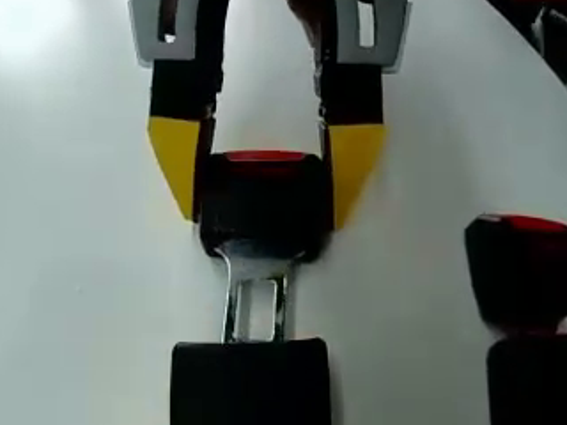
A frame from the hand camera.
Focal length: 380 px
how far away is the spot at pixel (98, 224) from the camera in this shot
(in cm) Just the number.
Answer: 16.4
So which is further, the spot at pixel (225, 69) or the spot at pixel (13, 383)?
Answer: spot at pixel (225, 69)
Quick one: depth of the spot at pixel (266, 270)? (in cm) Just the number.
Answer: 14.5
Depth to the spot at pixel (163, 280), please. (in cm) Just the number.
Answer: 14.8
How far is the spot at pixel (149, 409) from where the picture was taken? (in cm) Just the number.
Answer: 11.8
